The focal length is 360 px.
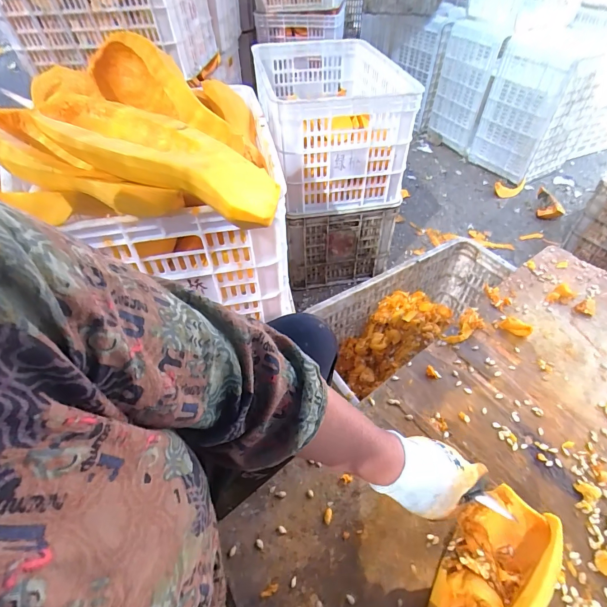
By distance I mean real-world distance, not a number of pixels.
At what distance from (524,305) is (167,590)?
72.3 cm

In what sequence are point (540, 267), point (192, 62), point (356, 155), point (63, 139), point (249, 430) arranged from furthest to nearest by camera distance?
point (192, 62) > point (356, 155) > point (540, 267) > point (63, 139) > point (249, 430)

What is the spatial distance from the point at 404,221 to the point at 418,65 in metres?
0.996

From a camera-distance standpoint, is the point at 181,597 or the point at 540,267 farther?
the point at 540,267

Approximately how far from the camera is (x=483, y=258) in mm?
860

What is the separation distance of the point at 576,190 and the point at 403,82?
1.065 metres

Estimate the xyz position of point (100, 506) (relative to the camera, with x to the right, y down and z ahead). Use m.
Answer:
(-0.109, 0.110, 0.197)

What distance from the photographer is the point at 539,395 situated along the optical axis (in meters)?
0.574

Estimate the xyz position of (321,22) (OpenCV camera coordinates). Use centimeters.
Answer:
(6.7, -102.2, 128.9)

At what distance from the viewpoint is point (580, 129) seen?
146.2cm

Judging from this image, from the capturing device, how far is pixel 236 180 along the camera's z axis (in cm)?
44.0

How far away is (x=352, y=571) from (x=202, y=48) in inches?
51.71

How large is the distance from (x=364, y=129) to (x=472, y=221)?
2.663ft

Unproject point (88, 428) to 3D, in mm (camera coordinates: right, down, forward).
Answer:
(-110, 64, 187)

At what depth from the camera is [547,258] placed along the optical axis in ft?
2.594

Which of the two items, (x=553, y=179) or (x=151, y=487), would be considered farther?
(x=553, y=179)

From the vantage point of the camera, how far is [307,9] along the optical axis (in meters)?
1.305

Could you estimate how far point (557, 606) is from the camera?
400 mm

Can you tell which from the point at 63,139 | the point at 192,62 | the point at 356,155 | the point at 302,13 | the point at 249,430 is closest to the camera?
the point at 249,430

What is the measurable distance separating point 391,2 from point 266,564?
82.73 inches

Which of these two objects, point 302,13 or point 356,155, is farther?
point 302,13

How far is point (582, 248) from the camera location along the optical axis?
118.6 centimetres

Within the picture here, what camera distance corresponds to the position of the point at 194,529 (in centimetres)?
24.9
